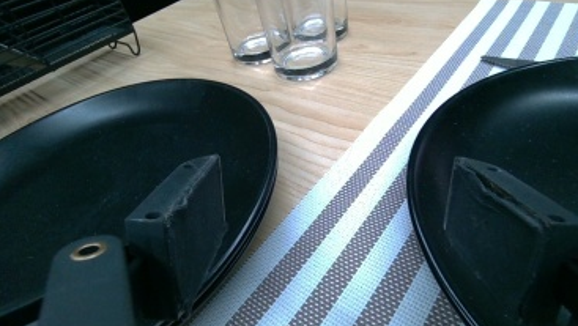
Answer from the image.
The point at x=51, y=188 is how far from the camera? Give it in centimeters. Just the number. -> 21.8
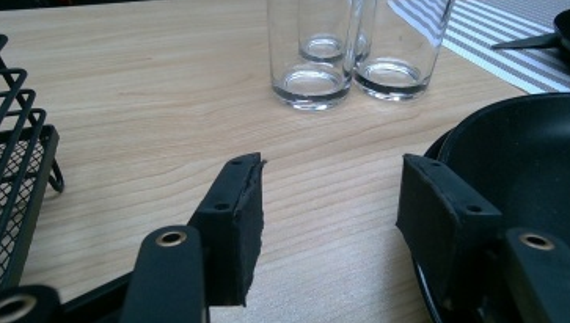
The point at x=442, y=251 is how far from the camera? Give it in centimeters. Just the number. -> 7.6
